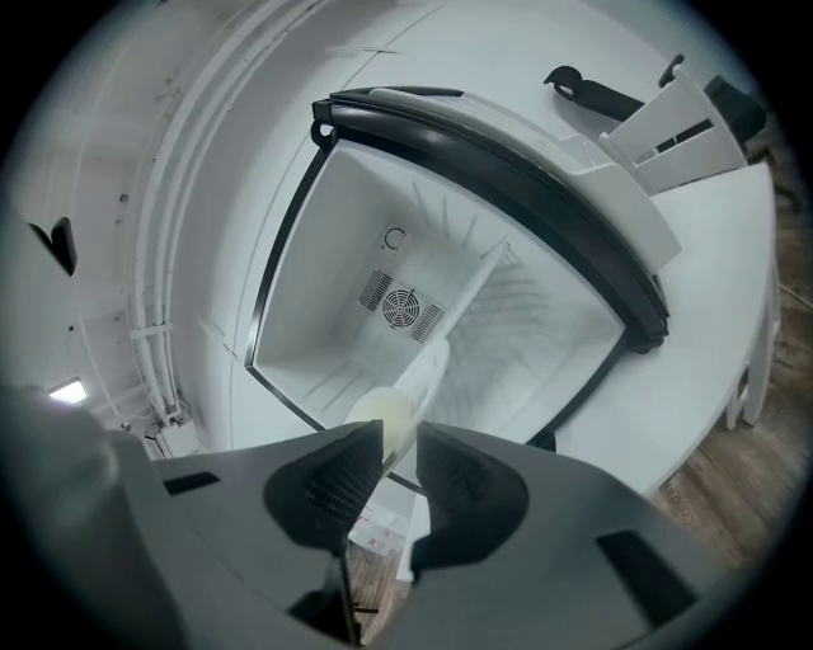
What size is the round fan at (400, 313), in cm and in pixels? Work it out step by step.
Actual size ≈ 8.0 cm
Edge pixels: (400, 290), (400, 326)
Size in the image = 326 − 290 = 36 px
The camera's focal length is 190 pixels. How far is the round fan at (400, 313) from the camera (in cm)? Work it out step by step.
Distance from the camera = focal length × actual size ÷ size in the image = 190 × 8.0 ÷ 36 = 42.2 cm
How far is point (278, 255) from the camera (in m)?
0.225
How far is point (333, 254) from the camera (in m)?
0.310
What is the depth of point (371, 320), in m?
0.442
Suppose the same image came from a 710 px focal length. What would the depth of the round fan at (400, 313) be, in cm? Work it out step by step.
Distance from the camera = focal length × actual size ÷ size in the image = 710 × 8.0 ÷ 36 = 157.8 cm
